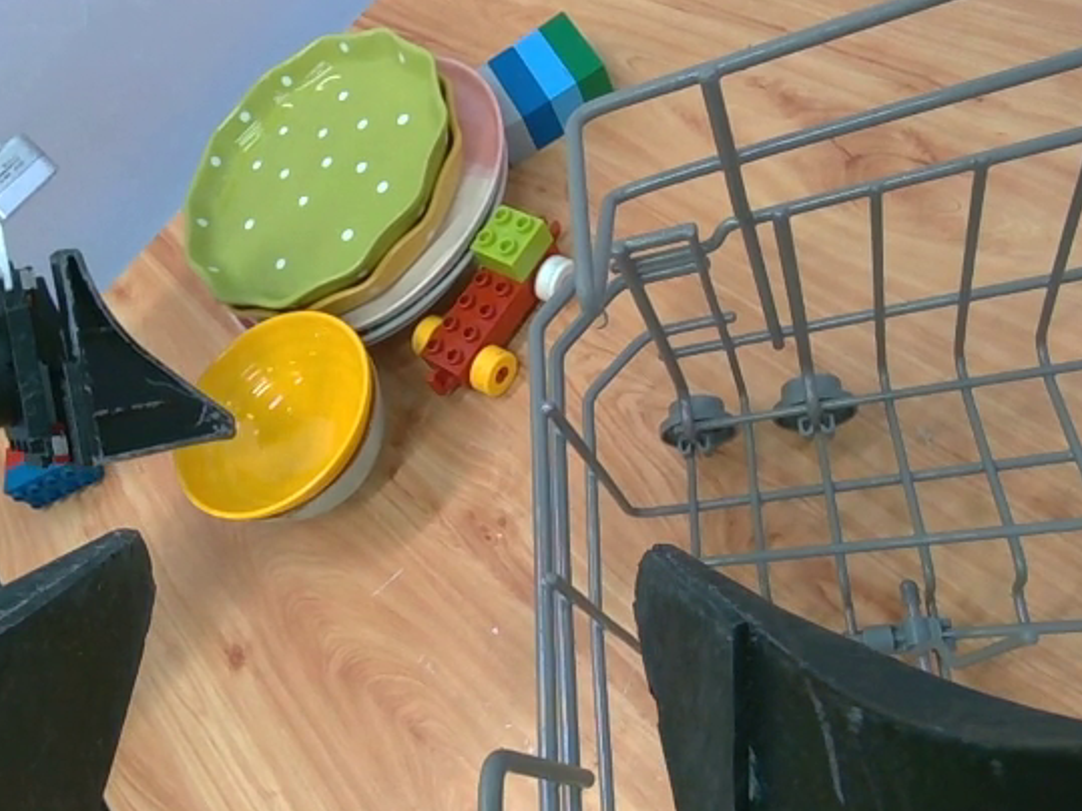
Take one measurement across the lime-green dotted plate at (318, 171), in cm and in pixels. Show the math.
Real span: about 19.2 cm
Edges: (209, 284), (428, 55)
Span in pixels = sqrt((428 - 209)^2 + (284 - 55)^2) = 317 px
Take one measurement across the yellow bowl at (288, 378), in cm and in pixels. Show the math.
Real span: about 12.6 cm
Edges: (192, 501), (355, 338)
Span in pixels = sqrt((355 - 192)^2 + (501 - 338)^2) = 231 px
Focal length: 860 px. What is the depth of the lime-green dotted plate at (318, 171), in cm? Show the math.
Distance from the camera = focal length * real span / span in pixels = 860 * 19.2 / 317 = 52.1 cm
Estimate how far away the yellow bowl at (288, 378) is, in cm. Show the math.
Distance from the camera = focal length * real span / span in pixels = 860 * 12.6 / 231 = 46.9 cm
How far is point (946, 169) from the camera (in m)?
0.264
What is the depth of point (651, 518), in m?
0.428
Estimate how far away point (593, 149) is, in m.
0.538
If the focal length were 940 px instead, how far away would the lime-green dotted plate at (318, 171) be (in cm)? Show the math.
Distance from the camera = focal length * real span / span in pixels = 940 * 19.2 / 317 = 56.9 cm
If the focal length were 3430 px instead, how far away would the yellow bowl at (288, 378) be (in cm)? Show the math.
Distance from the camera = focal length * real span / span in pixels = 3430 * 12.6 / 231 = 187.1 cm
